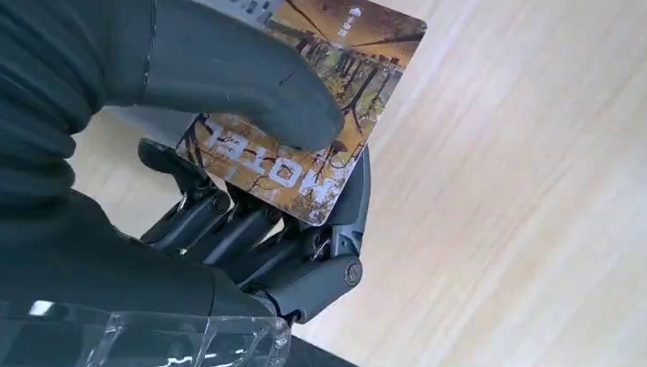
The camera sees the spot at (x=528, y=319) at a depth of 10.4 inches.
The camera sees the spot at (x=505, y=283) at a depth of 10.1 inches.
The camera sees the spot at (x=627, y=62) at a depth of 9.1 inches.
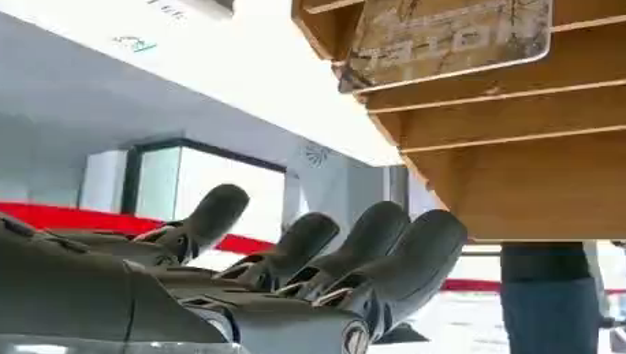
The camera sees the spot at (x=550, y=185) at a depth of 9.8 inches.
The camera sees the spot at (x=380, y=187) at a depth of 67.3 inches.
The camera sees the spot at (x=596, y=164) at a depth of 9.5 inches.
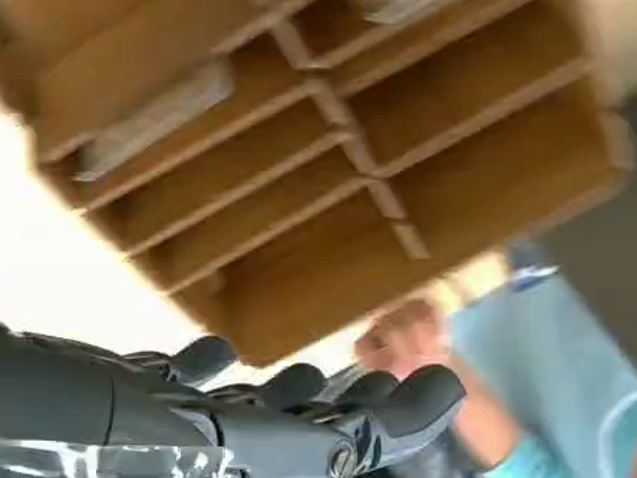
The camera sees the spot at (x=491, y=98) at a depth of 9.8 inches.
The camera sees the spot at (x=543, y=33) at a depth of 9.9 inches.
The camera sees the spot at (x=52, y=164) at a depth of 9.1 inches.
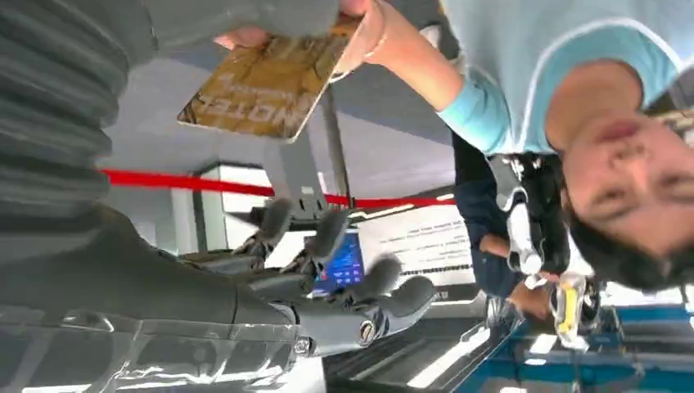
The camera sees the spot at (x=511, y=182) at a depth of 61.9 inches.
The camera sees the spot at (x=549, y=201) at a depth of 61.0 inches.
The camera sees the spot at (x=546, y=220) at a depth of 60.8 inches.
